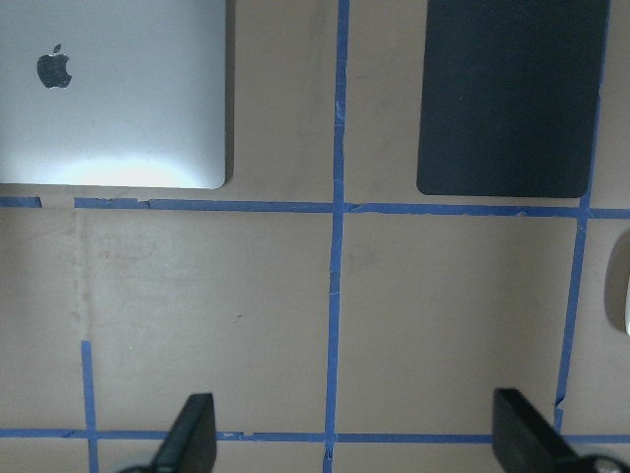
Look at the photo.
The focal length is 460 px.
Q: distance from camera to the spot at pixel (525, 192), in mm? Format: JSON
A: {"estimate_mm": 436}
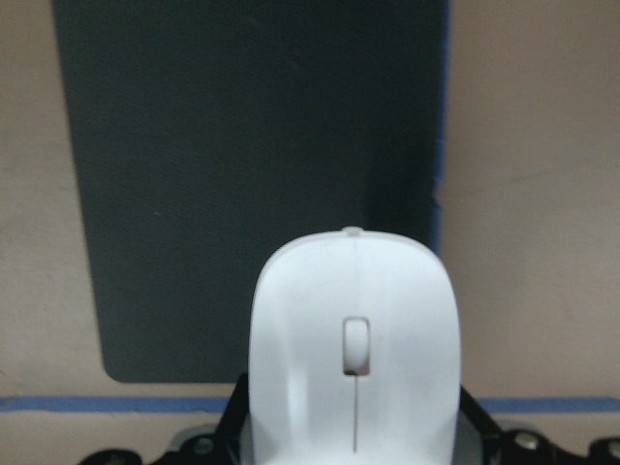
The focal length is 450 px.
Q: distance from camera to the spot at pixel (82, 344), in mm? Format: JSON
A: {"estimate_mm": 231}
